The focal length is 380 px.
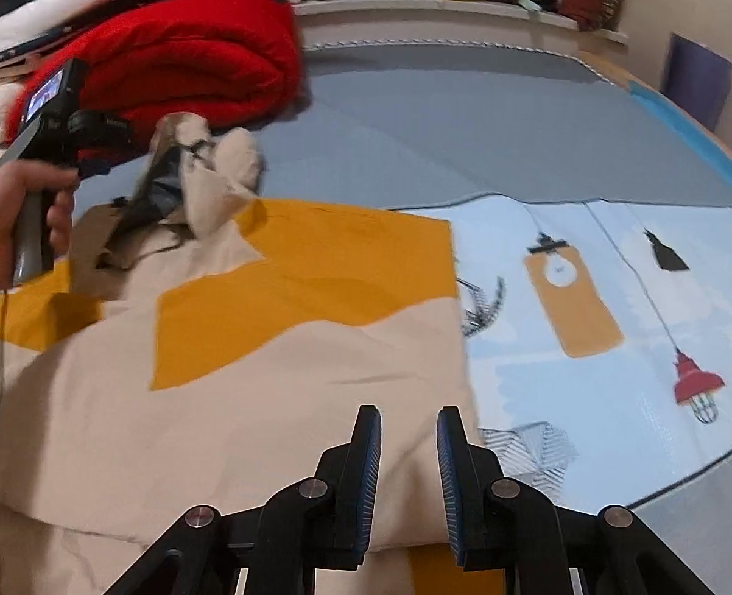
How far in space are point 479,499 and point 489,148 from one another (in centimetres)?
47.0

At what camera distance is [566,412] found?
22.6cm

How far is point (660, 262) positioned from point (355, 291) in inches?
12.71

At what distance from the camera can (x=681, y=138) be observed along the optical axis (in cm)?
51.7

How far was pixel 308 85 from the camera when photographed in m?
0.65

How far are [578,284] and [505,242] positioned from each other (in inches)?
3.14

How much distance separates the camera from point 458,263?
0.32 metres

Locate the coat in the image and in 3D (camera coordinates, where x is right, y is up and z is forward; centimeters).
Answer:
(259, 392), at (-7.5, -6.4, 24.7)

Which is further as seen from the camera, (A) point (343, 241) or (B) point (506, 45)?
(B) point (506, 45)

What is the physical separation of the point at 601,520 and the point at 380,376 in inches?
7.55

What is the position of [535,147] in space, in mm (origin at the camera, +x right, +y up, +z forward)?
(231, 215, 459)

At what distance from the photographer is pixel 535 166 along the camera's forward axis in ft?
1.40

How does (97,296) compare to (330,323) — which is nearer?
(330,323)

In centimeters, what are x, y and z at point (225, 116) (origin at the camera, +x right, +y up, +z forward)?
(-22.4, 28.0, 50.9)

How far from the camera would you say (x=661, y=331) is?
26.0 cm

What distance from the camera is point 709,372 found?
228 mm

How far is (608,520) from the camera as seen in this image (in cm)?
5.6

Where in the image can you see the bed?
(466, 106)

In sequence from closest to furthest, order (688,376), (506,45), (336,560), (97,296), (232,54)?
(336,560) → (688,376) → (97,296) → (232,54) → (506,45)
